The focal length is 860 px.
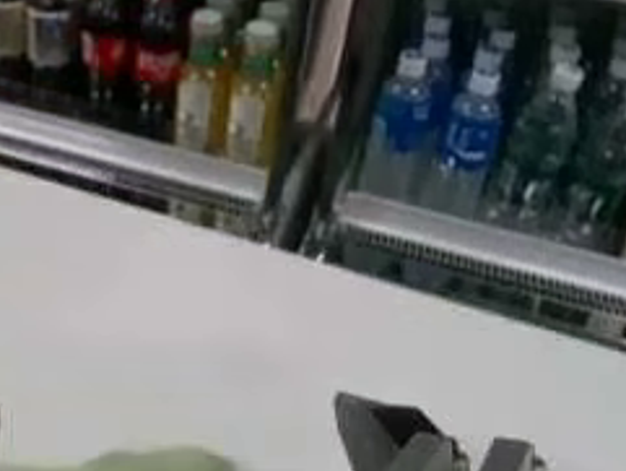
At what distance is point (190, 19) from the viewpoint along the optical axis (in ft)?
3.477

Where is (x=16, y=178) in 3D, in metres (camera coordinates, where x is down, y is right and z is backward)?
(-0.024, -0.124, -0.346)

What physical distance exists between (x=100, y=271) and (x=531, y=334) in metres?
0.156

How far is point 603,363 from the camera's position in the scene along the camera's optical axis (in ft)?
1.045

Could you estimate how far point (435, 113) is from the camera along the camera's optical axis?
1.067 meters

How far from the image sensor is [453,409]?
0.942 feet

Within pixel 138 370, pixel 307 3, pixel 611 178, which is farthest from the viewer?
pixel 611 178

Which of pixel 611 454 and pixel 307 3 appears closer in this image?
pixel 611 454

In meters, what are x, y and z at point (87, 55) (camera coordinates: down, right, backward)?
(-0.236, -0.297, -1.101)

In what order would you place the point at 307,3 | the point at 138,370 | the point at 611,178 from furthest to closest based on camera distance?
1. the point at 611,178
2. the point at 307,3
3. the point at 138,370

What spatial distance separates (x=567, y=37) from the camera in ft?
3.567

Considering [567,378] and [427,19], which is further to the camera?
[427,19]

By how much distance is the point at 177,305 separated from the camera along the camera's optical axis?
0.303 meters

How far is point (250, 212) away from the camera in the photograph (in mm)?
1107

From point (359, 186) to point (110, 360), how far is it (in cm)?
84.7

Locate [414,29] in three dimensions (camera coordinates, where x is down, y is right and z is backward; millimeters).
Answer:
(-262, 123, -1143)

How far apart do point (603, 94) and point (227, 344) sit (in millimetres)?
833

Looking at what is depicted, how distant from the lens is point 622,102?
3.299 ft

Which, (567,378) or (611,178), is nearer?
(567,378)

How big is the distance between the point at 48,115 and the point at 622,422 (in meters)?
0.980

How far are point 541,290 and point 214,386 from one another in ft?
2.792

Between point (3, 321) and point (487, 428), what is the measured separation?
16.1cm

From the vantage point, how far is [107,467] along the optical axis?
0.242 meters
